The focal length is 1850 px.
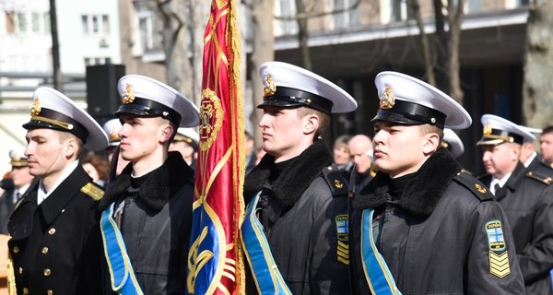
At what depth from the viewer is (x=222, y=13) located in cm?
1008

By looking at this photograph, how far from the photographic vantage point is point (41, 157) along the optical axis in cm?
1150

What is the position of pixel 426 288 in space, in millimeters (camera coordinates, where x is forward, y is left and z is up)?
(8609, -697, -654)

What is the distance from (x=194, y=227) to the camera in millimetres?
10043

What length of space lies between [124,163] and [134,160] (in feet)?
6.58

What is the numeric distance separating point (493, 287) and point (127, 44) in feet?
181

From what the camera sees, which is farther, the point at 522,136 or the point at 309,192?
the point at 522,136

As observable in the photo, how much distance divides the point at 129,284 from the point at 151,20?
54.3 meters

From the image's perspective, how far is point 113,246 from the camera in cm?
1043

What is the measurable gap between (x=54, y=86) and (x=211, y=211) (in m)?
23.4

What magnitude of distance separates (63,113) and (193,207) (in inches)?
73.4

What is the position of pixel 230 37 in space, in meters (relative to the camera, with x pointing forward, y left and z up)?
(9.95, 0.25, 0.59)

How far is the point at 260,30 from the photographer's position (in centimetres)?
3030

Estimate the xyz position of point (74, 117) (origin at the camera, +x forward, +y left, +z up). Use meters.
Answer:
(11.75, 1.29, 0.19)

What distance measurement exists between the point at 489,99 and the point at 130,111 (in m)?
42.5

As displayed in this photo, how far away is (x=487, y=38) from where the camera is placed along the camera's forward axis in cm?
4180

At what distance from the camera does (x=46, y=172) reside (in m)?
11.6

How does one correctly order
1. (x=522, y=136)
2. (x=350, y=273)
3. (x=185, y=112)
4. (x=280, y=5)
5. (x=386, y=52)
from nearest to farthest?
1. (x=350, y=273)
2. (x=185, y=112)
3. (x=522, y=136)
4. (x=386, y=52)
5. (x=280, y=5)

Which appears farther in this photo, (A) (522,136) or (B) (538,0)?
(B) (538,0)

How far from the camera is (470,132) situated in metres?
52.7

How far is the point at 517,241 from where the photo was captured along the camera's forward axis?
46.6 feet

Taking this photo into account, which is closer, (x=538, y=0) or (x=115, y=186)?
(x=115, y=186)

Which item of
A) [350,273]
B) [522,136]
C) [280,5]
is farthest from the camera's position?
[280,5]
